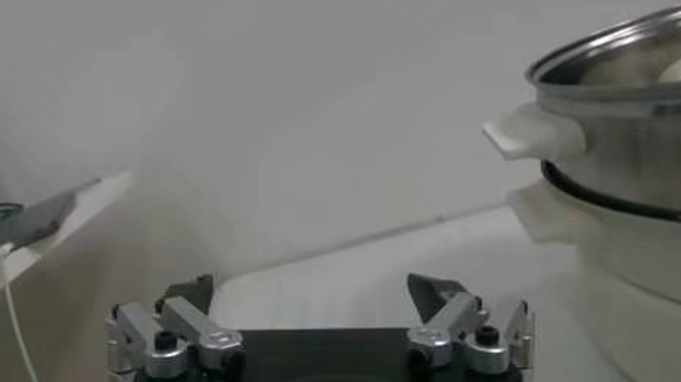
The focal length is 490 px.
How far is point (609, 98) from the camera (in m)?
0.26
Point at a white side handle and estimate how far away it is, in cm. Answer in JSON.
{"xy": [535, 133], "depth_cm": 30.2}
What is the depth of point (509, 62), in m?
0.62
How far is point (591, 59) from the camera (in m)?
0.40
